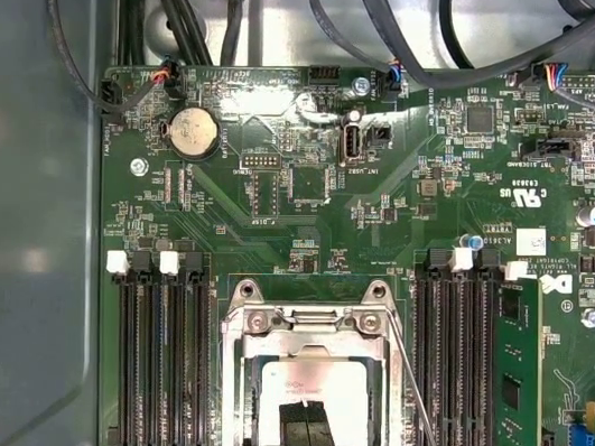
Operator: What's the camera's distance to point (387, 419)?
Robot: 18.5 centimeters
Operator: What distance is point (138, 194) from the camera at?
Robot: 18.7 centimeters
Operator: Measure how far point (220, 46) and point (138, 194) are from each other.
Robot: 7.9 centimeters
